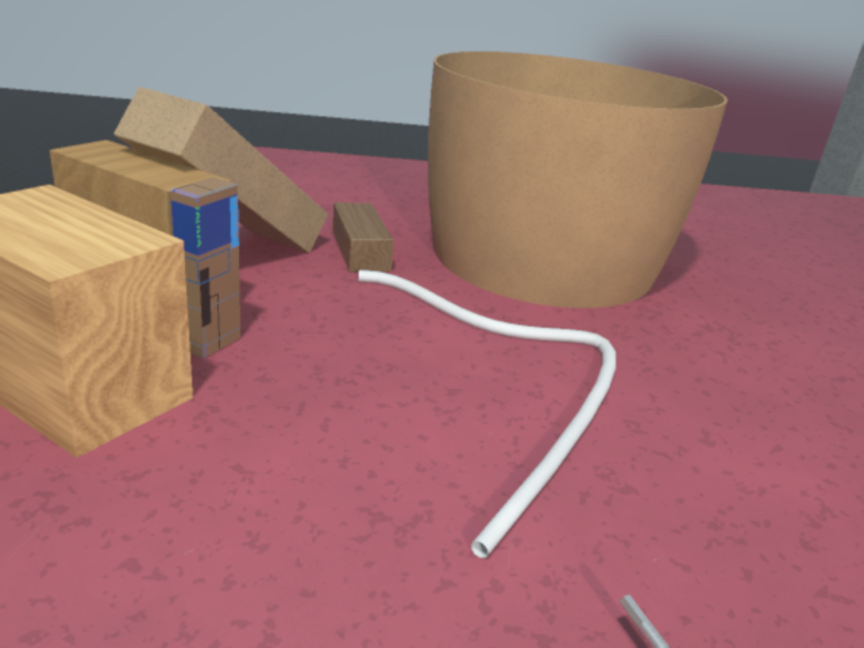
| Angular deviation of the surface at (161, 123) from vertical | 39° |
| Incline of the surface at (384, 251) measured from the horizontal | 90° |
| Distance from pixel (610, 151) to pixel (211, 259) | 20.4 centimetres |
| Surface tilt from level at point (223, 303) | 90° |
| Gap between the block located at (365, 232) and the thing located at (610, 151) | 3.0 centimetres |
